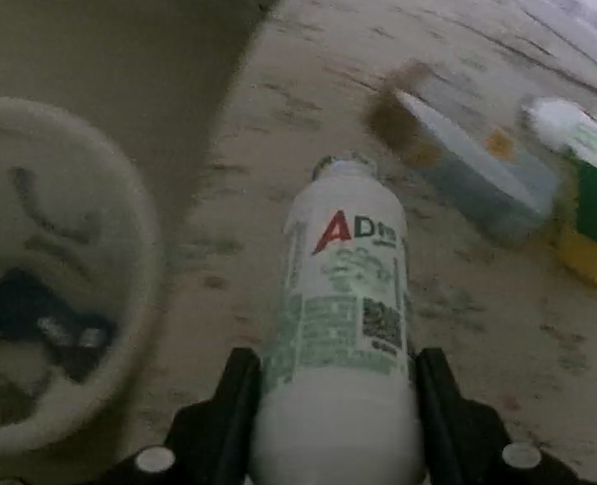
(1) Is it the white plastic bottle at x=344, y=313 or the blue carton at x=471, y=170 that's closer to the camera?
Solution: The white plastic bottle
(2) Measure how far the blue carton at x=471, y=170 and the point at x=435, y=195 are from each other.
Solution: Around 28 millimeters
(3) What's the depth of the point at x=432, y=361 in this frame?
Solution: Around 106 millimeters
(4) which of the point at x=432, y=295 and the point at x=298, y=61 does the camera see from farther away
Solution: The point at x=298, y=61
(5) I need the actual distance from the point at x=576, y=336 to the white plastic bottle at x=344, y=313, not the on-screen one.
Solution: Around 218 millimeters
(6) How far is the point at x=435, y=195 from where the picture was taken?
Solution: Around 280 millimeters
(7) Report the point-to-point distance between the point at x=34, y=162 and the point at x=432, y=295.
Solution: Around 236 millimeters
